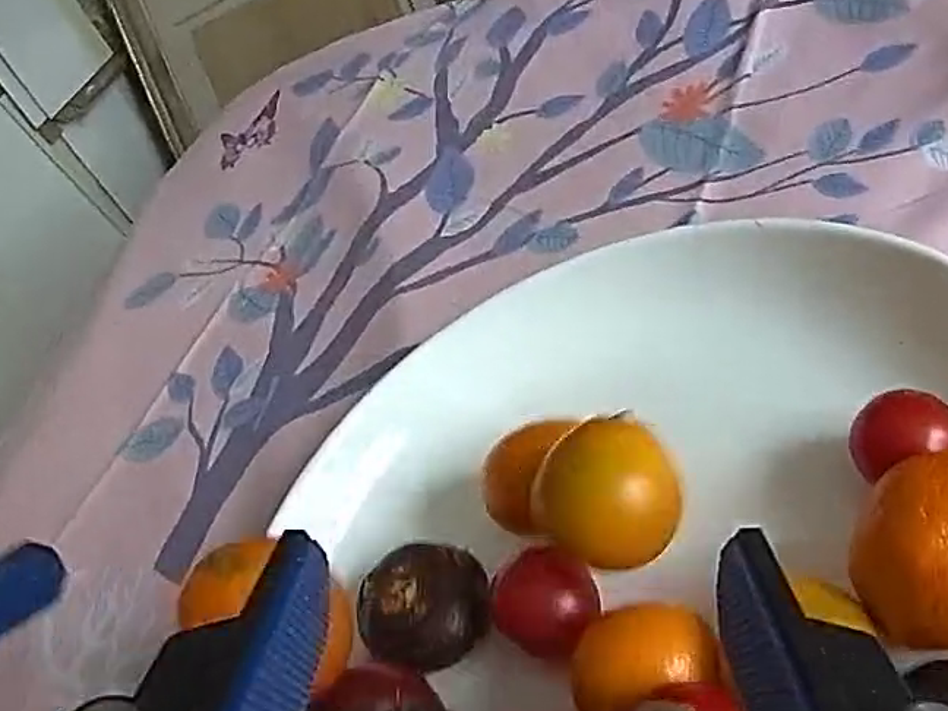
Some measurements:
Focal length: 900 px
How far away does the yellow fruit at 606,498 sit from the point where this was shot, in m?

approximately 0.208 meters

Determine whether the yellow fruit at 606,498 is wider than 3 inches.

no

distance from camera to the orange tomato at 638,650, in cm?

approximately 19.7 centimeters

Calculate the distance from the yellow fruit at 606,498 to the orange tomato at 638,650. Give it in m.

approximately 0.037 meters

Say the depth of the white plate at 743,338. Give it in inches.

approximately 11.0 inches

